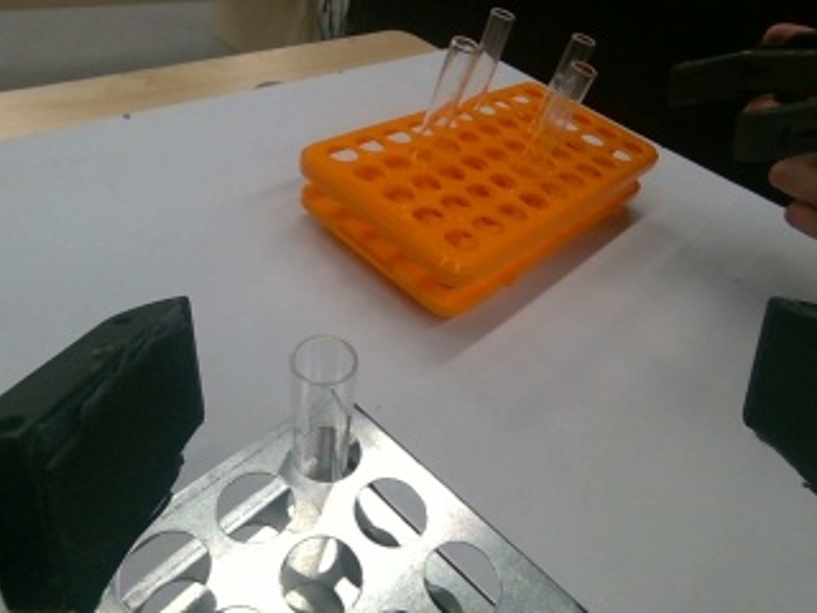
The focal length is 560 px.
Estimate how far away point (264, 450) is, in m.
0.14
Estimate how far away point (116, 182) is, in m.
0.33
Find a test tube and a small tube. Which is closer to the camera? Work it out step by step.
Test tube: pixel (325, 356), depth ~ 12.2 cm
Small tube: pixel (463, 52), depth ~ 28.0 cm
Compare the depths: 12.2 < 28.0
Closer to the camera: test tube
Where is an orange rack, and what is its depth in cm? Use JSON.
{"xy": [460, 203], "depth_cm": 30.5}
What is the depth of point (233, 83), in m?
0.49
